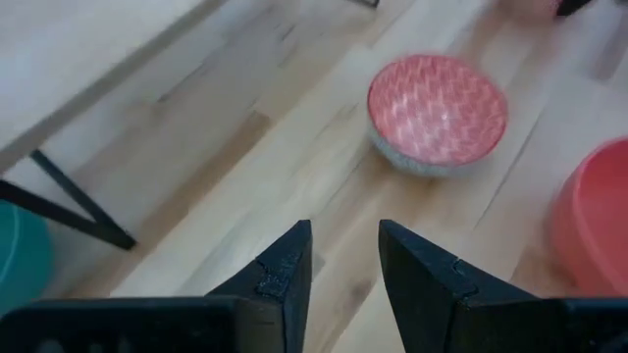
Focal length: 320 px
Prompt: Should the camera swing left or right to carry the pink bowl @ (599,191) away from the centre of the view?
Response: Left

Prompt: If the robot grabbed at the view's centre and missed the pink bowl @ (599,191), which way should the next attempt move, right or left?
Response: Right

